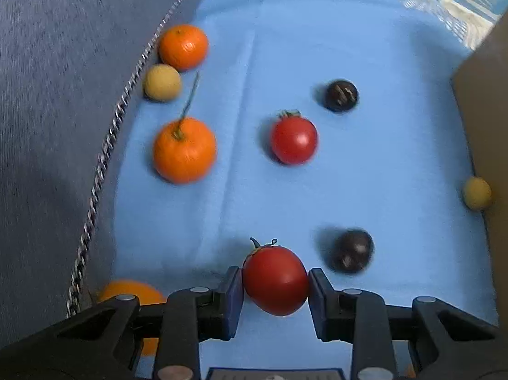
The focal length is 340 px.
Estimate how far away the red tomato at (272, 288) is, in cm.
15.2
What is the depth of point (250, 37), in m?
0.280
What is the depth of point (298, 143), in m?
0.217
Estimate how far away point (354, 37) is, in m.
0.316
